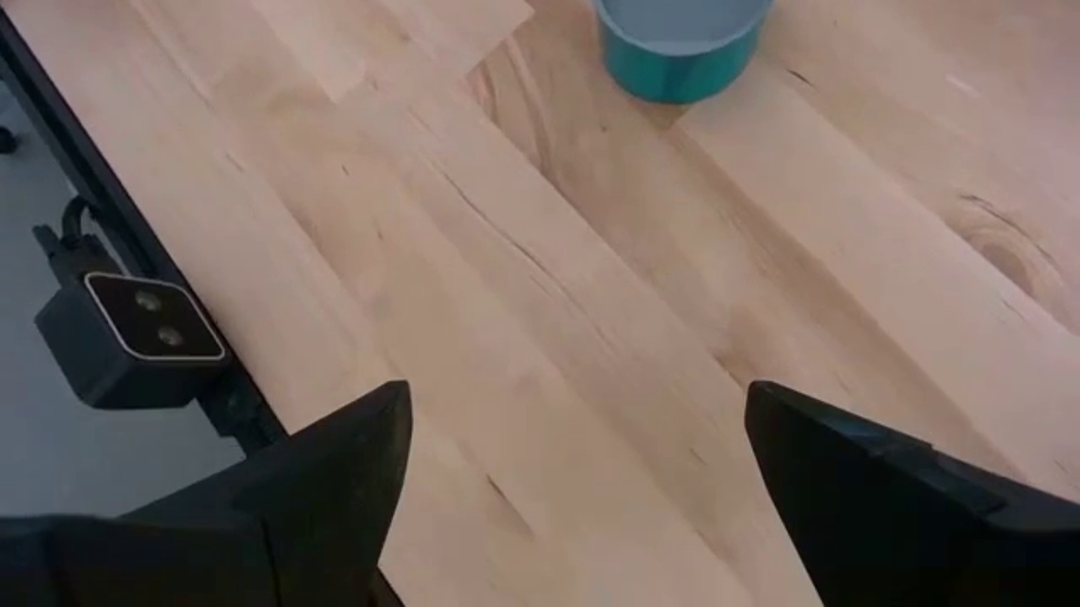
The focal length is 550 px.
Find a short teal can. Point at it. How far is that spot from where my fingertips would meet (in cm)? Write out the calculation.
Where the fingertips would meet: pixel (589, 401), depth ≈ 10.9 cm
Short teal can: pixel (677, 42), depth ≈ 18.5 cm
Forward = object depth - fingertip depth = 18.5 - 10.9 = 7.6 cm
Right of the fingertips ≈ 3.7 cm
Down from the fingertips ≈ -10.9 cm
Distance = √(forward² + right² + down²) = √(7.6² + 3.7² + (-10.9)²) = 13.8 cm
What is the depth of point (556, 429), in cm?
20.5
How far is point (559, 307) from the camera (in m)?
0.21
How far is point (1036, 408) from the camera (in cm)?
17.8
